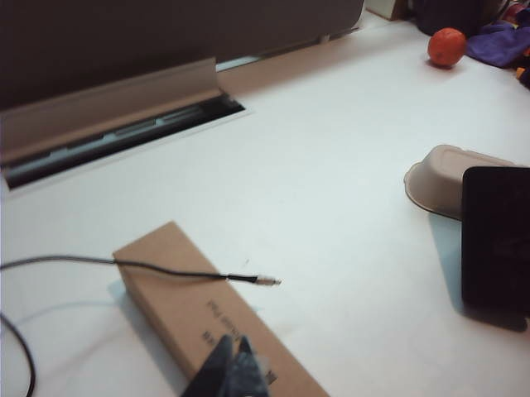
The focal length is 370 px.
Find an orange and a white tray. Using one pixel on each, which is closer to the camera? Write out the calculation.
Orange: pixel (446, 46), depth: about 80.4 cm
White tray: pixel (443, 177), depth: about 49.9 cm
Depths: 49.9 < 80.4
Closer: white tray
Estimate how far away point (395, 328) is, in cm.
38.9
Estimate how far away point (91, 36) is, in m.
0.560
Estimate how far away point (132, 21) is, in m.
0.583
